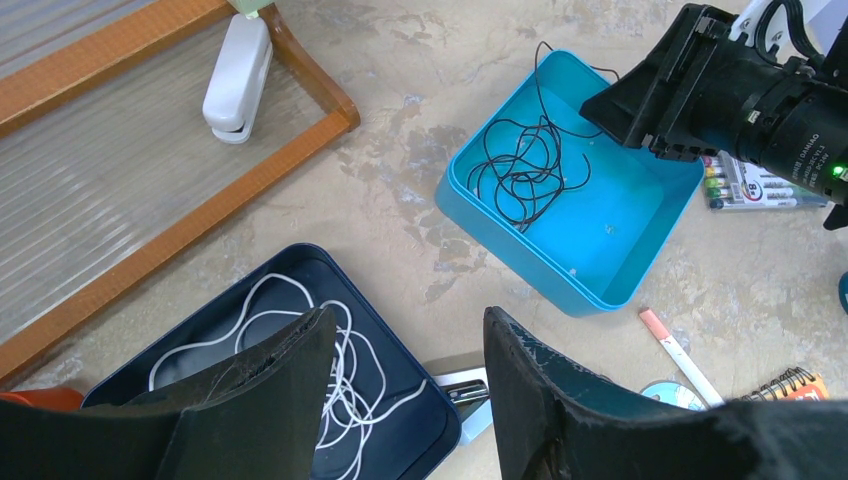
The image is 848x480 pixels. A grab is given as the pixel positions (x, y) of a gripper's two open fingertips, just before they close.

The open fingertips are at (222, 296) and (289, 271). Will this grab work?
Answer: No

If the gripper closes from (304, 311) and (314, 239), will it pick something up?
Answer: Yes

